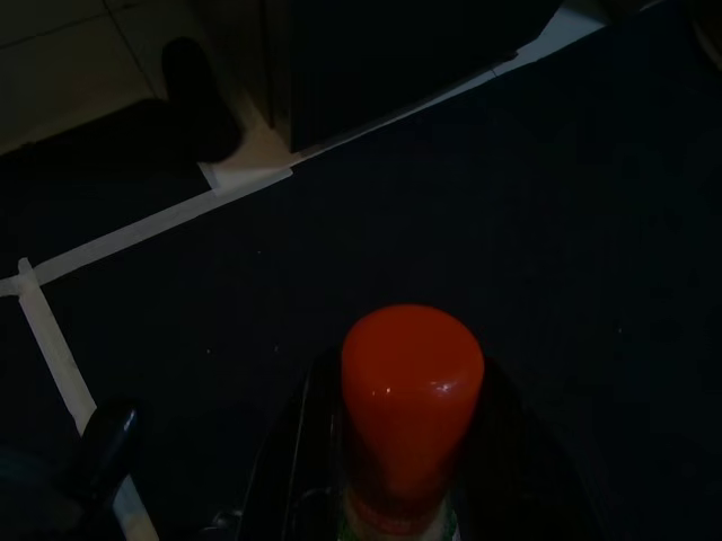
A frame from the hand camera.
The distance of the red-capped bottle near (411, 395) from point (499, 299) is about 58.7 cm.
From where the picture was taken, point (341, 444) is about 7.0 cm away.
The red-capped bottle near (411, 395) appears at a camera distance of 7.0 cm.
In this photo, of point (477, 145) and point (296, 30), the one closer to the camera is point (296, 30).
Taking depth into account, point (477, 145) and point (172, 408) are 54.7 cm apart.
